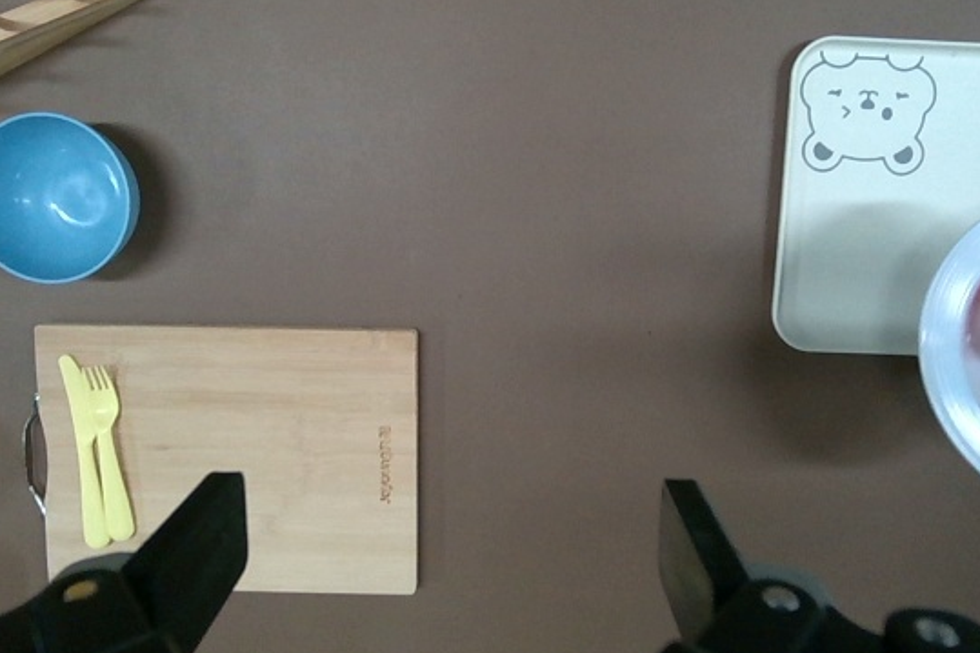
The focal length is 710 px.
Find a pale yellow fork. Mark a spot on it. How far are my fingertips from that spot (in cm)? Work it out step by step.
Where the fingertips would meet: at (454, 518), depth ≈ 16.4 cm
Pale yellow fork: at (102, 393), depth ≈ 60.4 cm
Forward = object depth - fingertip depth = 60.4 - 16.4 = 44.0 cm
Right of the fingertips ≈ -33.1 cm
Down from the fingertips ≈ 6.0 cm
Straight-line distance = sqrt(forward^2 + right^2 + down^2) = sqrt(44.0^2 + (-33.1)^2 + 6.0^2) = 55.4 cm
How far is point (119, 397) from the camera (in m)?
0.608
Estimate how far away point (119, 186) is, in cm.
58.5
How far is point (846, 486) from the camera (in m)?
0.624
